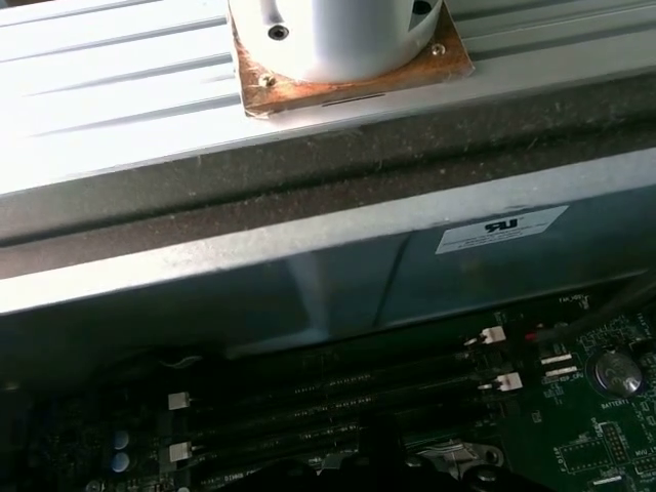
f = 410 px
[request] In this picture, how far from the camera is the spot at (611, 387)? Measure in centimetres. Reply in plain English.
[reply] Measured from the camera, the spot at (611, 387) is 18 cm away.
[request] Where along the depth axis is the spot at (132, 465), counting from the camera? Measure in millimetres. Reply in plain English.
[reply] The distance between the lens and the spot at (132, 465) is 175 mm.
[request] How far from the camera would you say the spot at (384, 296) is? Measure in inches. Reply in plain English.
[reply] The spot at (384, 296) sits 5 in from the camera.
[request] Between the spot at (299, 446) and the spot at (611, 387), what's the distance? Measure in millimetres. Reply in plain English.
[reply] The distance of the spot at (299, 446) from the spot at (611, 387) is about 144 mm.
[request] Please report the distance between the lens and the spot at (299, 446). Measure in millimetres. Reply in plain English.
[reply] Measured from the camera, the spot at (299, 446) is 177 mm away.
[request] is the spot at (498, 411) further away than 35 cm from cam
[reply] no
